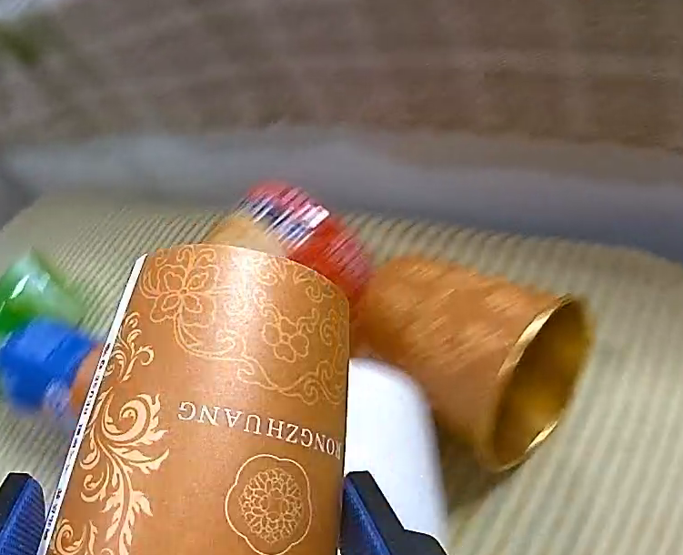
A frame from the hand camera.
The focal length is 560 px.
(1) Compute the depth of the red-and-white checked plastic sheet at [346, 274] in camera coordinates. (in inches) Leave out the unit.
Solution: No red-and-white checked plastic sheet in this image
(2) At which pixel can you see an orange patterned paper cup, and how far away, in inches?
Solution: [201, 497], 3.4 inches
